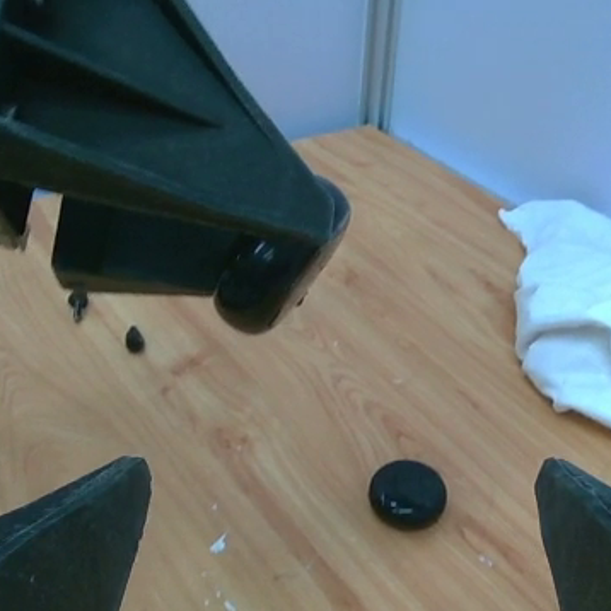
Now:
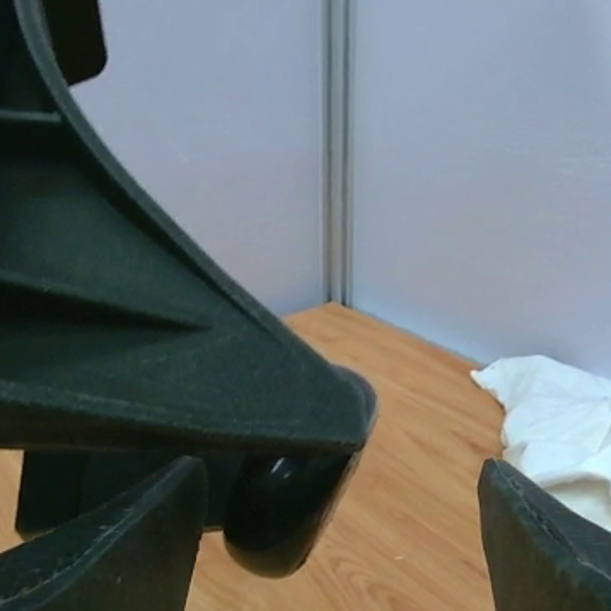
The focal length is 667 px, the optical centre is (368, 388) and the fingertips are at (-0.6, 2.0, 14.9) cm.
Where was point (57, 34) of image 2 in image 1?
out of view
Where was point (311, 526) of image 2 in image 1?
[281, 293]
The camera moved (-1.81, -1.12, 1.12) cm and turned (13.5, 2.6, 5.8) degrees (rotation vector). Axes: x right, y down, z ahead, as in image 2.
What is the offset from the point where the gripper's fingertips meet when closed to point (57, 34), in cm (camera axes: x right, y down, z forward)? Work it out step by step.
Match in image 1: out of view, so can't triangulate
Depth ≈ 19.1 cm
Right of the camera ≈ -9.1 cm
Down from the camera ≈ -10.3 cm
From the fingertips = (right, down, depth) − fingertips = (-9.1, -10.3, 19.1) − (-0.6, 2.0, 14.9) = (-8.5, -12.3, 4.2) cm
Between the fingers? no
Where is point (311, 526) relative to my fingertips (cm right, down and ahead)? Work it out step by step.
Match in image 1: (281, 293)
Lens distortion: small
Corrected for the turn = (281, 293) rotated by (-13.5, -2.6, -5.8) degrees = (249, 461)
Shift in y = 461 − 526 = -65 px
Pixels from centre = 461 − 388 = 73 px
Depth = (focal length × move down − pixels from centre × move ahead) ÷ shift = (667 × (-1.12) − 73 × 1.12) ÷ (-65) = (-747.04 − 81.76) ÷ (-65) = -828.8 ÷ (-65) = 12.8 cm
Right of the camera = (x − centre x) × depth ÷ focal length = (311 − 368) × 12.8 ÷ 667 = -1.1 cm
Down from the camera = (y − centre y) × depth ÷ focal length = (526 − 388) × 12.8 ÷ 667 = 2.6 cm
From the fingertips = (right, down, depth) − fingertips = (-1.1, 2.6, 12.8) − (-0.6, 2.0, 14.9) = (-0.5, 0.6, -2.1) cm
Between the fingers? maybe
